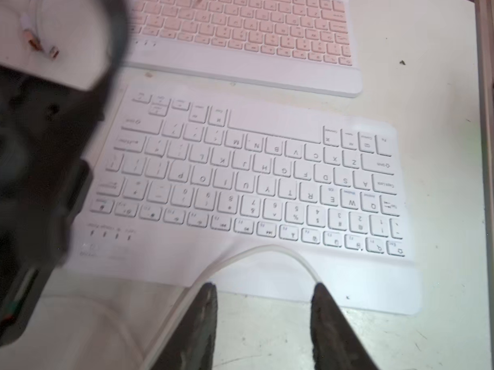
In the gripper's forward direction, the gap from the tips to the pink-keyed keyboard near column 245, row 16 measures 0.262 meters.
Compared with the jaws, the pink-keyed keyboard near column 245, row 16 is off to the left.
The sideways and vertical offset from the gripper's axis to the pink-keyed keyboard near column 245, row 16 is 0.018 meters to the left and 0.073 meters up.
